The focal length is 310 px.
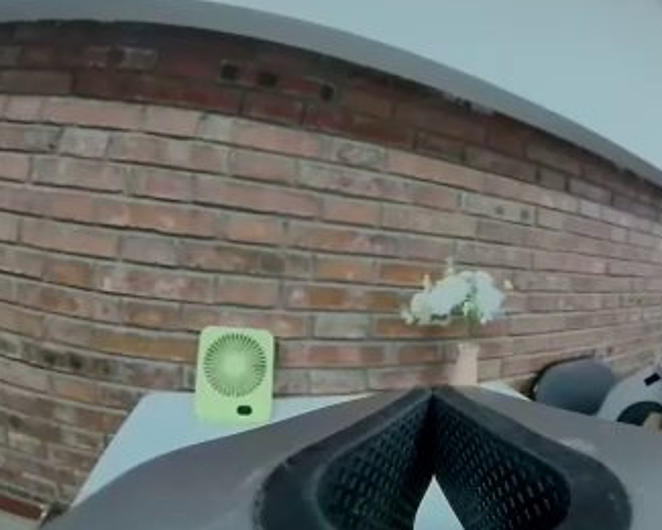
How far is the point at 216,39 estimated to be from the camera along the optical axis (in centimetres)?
53.4

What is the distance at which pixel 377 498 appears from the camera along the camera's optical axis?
8.0cm

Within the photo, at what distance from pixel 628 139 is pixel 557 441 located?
0.943m

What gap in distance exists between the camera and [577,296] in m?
0.720

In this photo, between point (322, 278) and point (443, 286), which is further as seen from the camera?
point (322, 278)

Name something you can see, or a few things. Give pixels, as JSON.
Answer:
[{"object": "table", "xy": [343, 406]}]

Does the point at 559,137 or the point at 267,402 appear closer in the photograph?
the point at 267,402

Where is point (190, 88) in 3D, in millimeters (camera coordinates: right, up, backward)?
(-284, 322, -544)

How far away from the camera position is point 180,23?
1.561 ft

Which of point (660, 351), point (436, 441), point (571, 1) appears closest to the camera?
point (436, 441)

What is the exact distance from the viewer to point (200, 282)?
1.922 feet

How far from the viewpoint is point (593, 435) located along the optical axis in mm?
57

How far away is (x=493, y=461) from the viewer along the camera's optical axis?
69 mm

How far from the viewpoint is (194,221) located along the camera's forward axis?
1.882 feet

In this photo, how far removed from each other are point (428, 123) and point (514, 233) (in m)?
0.346

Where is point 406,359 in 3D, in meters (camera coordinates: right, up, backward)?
(0.157, -0.211, -0.657)

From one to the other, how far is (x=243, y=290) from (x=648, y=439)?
1.971ft

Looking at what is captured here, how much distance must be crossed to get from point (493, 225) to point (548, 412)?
676 mm
